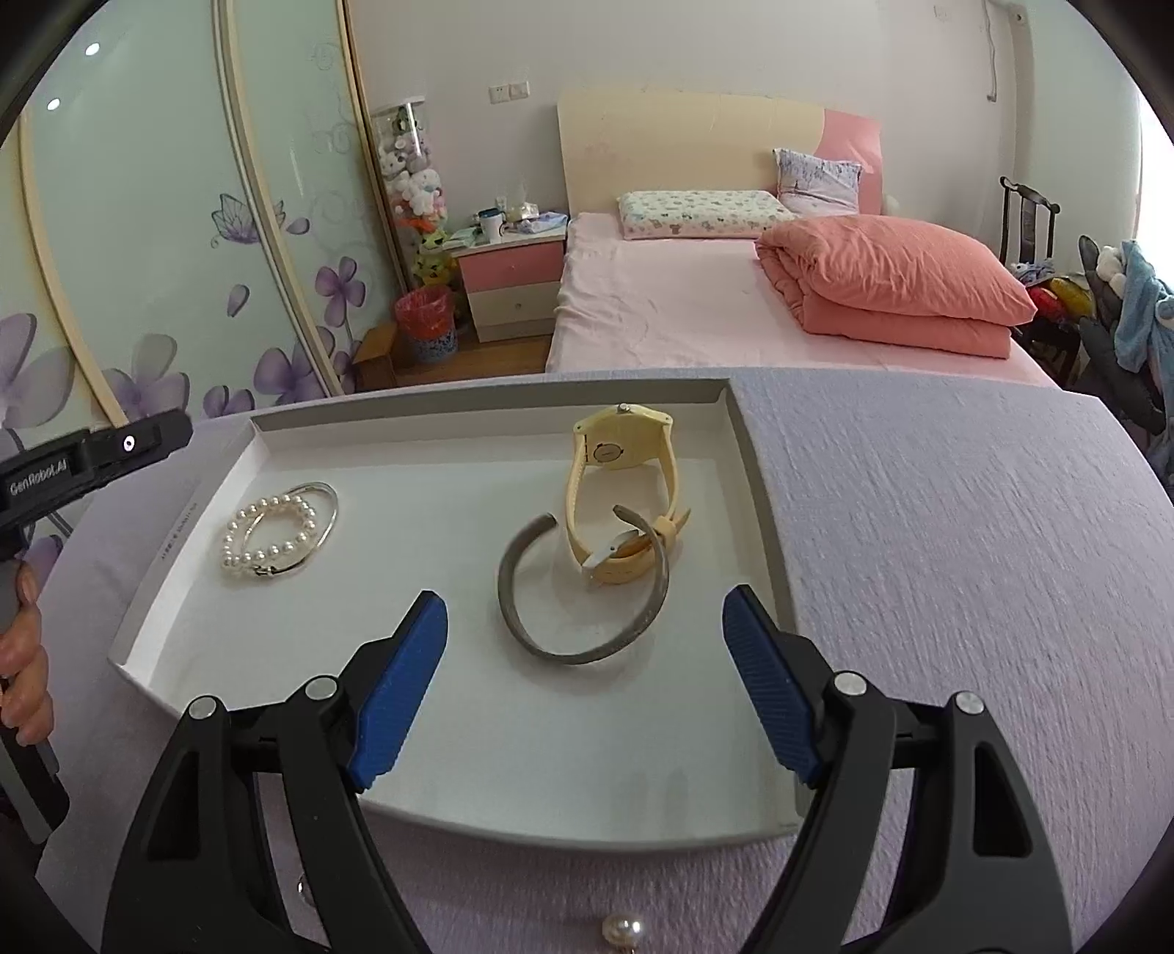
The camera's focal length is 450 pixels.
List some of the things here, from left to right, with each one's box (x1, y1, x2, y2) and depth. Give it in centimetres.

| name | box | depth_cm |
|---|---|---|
| white tray | [111, 380, 801, 848] | 13.5 |
| pearl bracelet | [220, 481, 339, 578] | 20.3 |
| red trash bin | [394, 285, 457, 363] | 170.1 |
| pink white nightstand | [451, 227, 566, 342] | 174.1 |
| silver open bangle | [497, 506, 669, 666] | 20.7 |
| bed | [547, 90, 1054, 386] | 108.1 |
| yellow wristwatch | [565, 404, 690, 584] | 21.1 |
| patterned pillow | [619, 190, 795, 239] | 141.8 |
| pink folded quilt | [757, 216, 1035, 358] | 75.1 |
| patterned pillow | [774, 148, 864, 216] | 145.3 |

